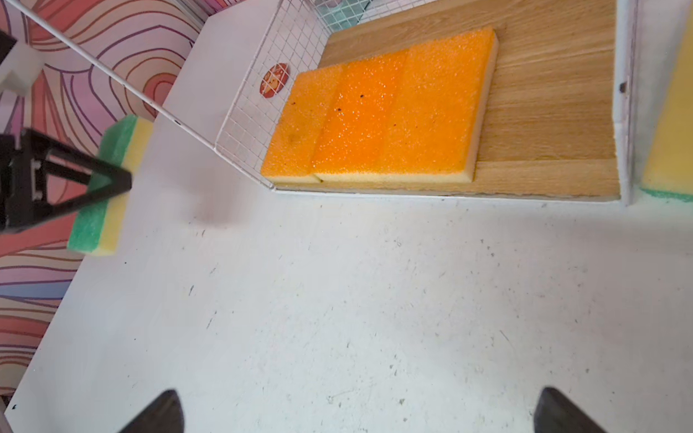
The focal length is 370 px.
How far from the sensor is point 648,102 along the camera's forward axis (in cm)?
21.8

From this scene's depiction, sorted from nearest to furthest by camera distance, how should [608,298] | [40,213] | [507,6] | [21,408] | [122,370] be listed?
[608,298] → [40,213] → [507,6] → [122,370] → [21,408]

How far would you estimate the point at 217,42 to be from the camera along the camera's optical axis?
0.654m

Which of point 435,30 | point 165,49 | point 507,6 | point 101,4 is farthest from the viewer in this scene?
point 165,49

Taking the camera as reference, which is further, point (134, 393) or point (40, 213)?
point (134, 393)

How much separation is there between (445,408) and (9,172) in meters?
0.324

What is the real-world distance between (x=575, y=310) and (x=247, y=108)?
0.435 metres

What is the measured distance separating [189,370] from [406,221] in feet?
0.815

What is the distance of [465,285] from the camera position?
0.243 meters

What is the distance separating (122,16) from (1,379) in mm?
603

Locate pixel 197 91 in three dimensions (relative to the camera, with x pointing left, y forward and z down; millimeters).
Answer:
(250, 618, -197)

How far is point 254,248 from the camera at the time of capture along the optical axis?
1.244 ft

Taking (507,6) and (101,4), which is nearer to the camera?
(507,6)

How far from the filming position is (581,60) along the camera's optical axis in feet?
0.783

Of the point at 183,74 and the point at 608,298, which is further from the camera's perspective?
the point at 183,74

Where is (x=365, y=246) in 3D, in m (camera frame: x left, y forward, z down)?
(-0.015, 0.300, 0.022)

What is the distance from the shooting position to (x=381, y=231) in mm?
297

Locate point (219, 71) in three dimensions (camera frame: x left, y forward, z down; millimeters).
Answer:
(207, 600, -223)

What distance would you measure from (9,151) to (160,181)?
0.303m

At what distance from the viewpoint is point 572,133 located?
225mm

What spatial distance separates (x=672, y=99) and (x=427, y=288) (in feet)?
0.562

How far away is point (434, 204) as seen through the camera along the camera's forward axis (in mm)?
278

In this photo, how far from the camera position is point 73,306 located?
1.841ft
